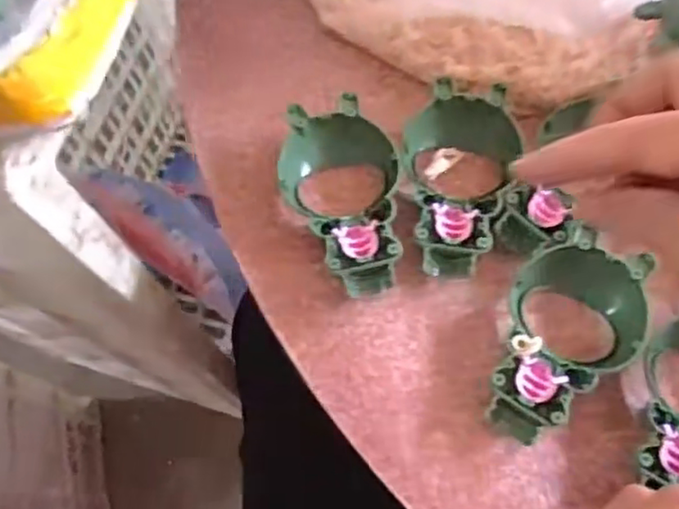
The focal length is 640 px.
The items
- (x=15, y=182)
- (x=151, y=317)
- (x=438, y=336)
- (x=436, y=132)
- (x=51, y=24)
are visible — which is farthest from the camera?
(x=151, y=317)

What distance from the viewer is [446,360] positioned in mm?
300

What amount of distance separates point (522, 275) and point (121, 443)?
0.92 metres

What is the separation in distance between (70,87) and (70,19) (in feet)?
0.07

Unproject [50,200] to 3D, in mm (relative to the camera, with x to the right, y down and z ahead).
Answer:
(-119, -22, 265)

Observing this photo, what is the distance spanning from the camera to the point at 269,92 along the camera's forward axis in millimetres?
363

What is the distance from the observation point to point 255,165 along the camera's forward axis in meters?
0.34

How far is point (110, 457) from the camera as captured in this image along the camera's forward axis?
1.03 meters

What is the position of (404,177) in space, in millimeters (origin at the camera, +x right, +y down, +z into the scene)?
(33, -39, 327)

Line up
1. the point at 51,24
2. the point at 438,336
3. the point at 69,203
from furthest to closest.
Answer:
the point at 438,336 → the point at 69,203 → the point at 51,24

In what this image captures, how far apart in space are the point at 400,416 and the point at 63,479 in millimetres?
743

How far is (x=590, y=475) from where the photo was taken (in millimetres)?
279

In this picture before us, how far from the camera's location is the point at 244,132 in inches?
13.79

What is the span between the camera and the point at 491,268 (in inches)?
12.53

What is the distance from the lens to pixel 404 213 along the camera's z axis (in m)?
0.32

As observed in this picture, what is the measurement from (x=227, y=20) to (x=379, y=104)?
4.12 inches

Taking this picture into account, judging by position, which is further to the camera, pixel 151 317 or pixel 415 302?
pixel 151 317

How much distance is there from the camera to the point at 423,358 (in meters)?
0.30

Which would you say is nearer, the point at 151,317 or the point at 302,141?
the point at 302,141

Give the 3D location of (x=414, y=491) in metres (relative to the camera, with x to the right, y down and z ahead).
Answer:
(0.033, 0.105, 0.280)

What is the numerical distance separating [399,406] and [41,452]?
70.2cm

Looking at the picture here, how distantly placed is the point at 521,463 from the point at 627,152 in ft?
0.50

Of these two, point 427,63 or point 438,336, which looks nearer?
point 438,336
